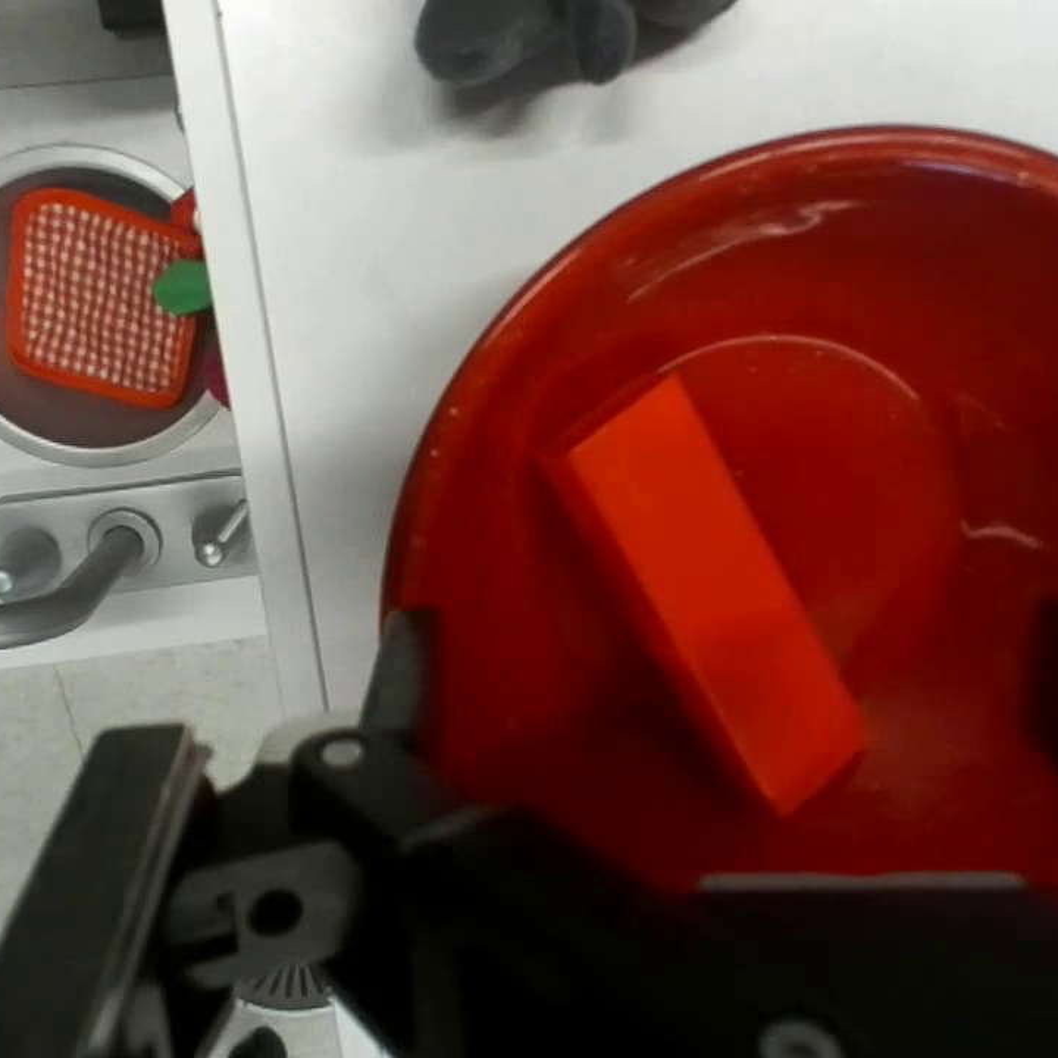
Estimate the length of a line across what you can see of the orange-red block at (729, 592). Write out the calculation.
Physical span ~ 2.9 cm
Endpoints: (645, 641), (779, 565)
Span in the image = sqrt((779 - 645)**2 + (641 - 565)**2) = 154 px
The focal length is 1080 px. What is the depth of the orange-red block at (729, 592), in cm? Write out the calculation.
Distance = focal length * physical span / span in the image = 1080 * 2.9 / 154 = 20.3 cm
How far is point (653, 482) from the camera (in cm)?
19.5
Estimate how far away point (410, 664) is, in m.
0.134
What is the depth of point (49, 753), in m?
1.100
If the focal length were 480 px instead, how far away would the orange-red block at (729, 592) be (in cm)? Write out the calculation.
Distance = focal length * physical span / span in the image = 480 * 2.9 / 154 = 9.0 cm
